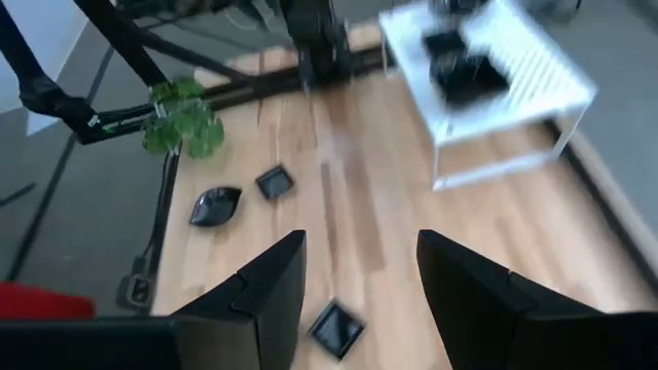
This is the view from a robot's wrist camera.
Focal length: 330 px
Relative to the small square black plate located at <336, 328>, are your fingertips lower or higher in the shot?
Higher.
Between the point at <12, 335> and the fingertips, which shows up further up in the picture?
The fingertips.
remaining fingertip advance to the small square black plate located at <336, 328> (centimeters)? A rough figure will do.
27cm.
